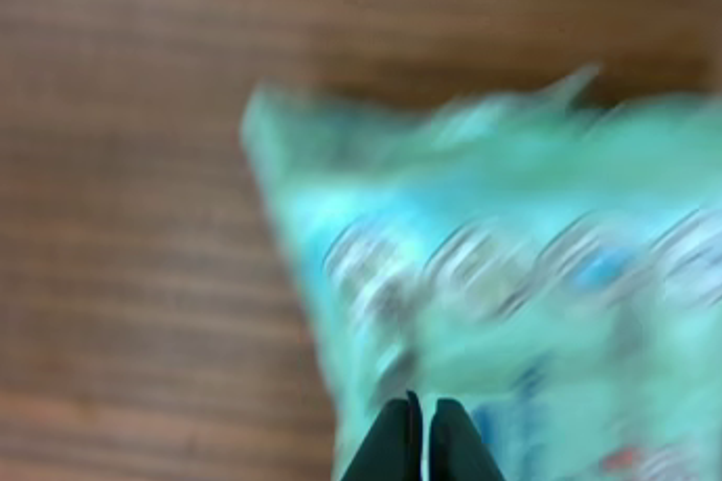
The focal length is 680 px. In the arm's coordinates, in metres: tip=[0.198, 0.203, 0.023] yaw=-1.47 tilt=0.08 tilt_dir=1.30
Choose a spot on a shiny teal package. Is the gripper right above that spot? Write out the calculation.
Shiny teal package: at (530, 237)
Where the gripper would land: (433, 338)
Offset right in the image ≈ 0.015 m
Offset up in the image ≈ 0.019 m
Image right, in the arm's axes = (cos(yaw), sin(yaw)) = (cos(-1.47), sin(-1.47)) = (0.101, -0.995)
Image up, in the arm's axes = (-sin(yaw), cos(yaw)) = (0.995, 0.101)
Move = offset right * image right + offset up * image up = 0.015 * (0.101, -0.995) + 0.019 * (0.995, 0.101) = (0.020, -0.013) m
Target = tip + move = (0.198, 0.203) + (0.020, -0.013) = (0.218, 0.190) m
Length of the move = sqrt(0.020^2 + (-0.013)^2) = 0.024 m
Lined up (within 0.02 m)? 0.024 >= 0.02, so no
